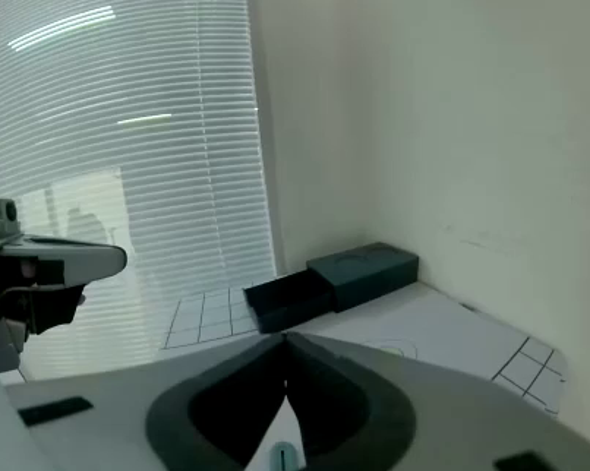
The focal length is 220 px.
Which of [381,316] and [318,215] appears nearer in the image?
[381,316]

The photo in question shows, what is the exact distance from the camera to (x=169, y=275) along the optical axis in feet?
1.887

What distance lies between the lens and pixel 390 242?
578mm

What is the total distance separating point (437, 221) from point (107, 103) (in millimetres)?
871

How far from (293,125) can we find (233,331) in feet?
1.726

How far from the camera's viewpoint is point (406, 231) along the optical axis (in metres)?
0.516

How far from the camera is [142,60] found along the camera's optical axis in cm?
43.1

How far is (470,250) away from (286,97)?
57.1 cm

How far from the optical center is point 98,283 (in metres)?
0.509

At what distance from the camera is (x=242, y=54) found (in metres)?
0.506

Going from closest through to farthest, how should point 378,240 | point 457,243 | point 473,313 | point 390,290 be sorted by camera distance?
point 473,313
point 457,243
point 390,290
point 378,240

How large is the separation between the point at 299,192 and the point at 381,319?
38.2cm

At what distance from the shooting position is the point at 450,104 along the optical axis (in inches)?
13.05

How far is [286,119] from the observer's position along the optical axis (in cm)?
55.2

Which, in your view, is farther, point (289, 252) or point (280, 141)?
point (289, 252)

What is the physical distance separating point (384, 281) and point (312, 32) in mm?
715

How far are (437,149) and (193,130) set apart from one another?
0.585 metres

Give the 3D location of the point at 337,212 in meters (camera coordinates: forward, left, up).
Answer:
(0.647, -0.126, 0.067)

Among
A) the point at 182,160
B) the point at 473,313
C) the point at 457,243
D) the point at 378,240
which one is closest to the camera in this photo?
the point at 473,313

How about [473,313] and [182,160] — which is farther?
[182,160]

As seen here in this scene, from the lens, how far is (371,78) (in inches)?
19.50

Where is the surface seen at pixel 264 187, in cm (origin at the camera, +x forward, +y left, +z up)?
(59.9, 8.5, 13.2)

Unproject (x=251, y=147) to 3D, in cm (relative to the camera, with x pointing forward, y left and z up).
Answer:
(57.9, 12.1, 24.6)
